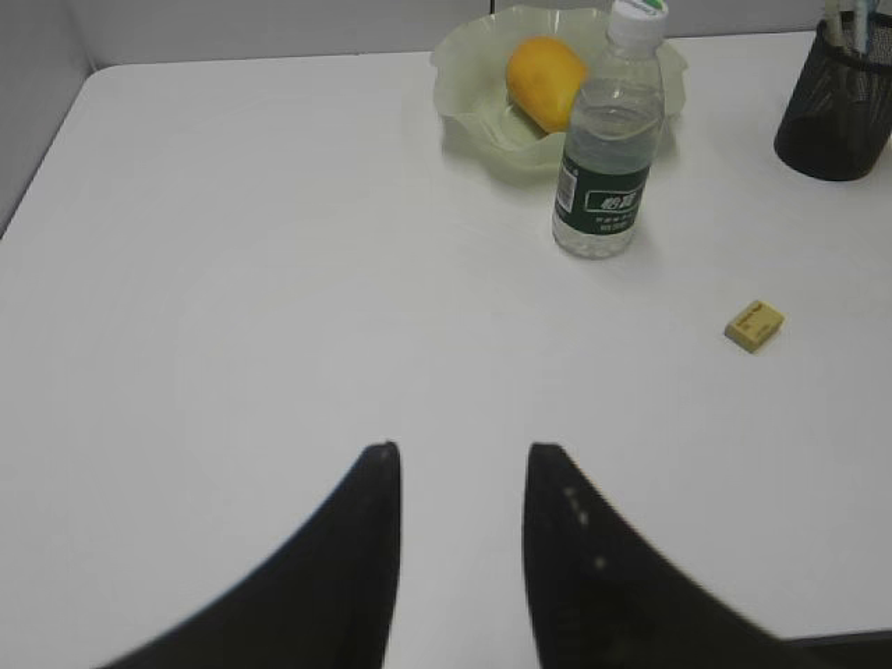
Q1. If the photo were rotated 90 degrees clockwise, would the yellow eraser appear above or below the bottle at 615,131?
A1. below

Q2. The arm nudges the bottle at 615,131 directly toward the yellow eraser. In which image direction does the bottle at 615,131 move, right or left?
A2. right

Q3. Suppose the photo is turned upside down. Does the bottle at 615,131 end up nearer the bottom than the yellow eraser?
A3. yes

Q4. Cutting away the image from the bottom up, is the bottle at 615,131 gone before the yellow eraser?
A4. no

